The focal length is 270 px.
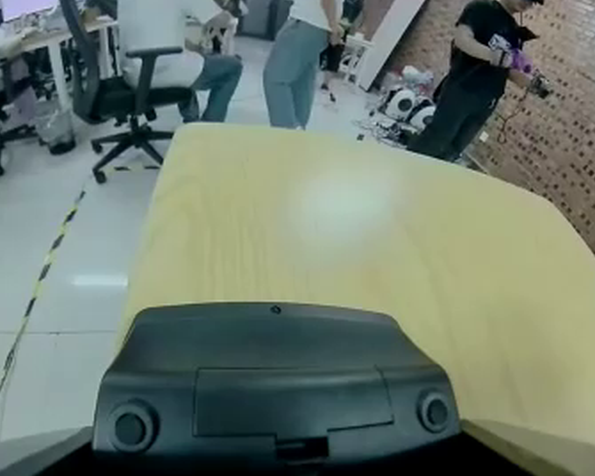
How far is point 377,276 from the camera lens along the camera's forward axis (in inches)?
7.20

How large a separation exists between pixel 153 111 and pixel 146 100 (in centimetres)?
30.4

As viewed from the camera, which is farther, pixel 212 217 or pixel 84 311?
pixel 84 311

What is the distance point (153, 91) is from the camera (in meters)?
1.22

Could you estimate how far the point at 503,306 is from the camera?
0.630ft

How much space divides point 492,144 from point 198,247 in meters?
3.51

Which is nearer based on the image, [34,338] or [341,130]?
[34,338]

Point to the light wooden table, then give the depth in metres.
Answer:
(384, 230), 0.221 metres

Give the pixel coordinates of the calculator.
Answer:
(279, 443)

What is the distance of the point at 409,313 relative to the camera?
165 mm

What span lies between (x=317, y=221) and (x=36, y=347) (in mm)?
1137

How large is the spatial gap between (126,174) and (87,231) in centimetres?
47.9

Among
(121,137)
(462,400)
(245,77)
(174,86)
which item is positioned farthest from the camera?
(245,77)

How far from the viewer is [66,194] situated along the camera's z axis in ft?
4.09

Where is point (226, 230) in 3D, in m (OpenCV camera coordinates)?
(-0.049, -0.006, 0.184)

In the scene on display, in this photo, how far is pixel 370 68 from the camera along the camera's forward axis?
4338 millimetres

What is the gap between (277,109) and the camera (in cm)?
172.1

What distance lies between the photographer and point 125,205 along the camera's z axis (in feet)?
4.14

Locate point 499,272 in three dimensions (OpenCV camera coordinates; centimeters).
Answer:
(19.3, 2.5, 22.2)
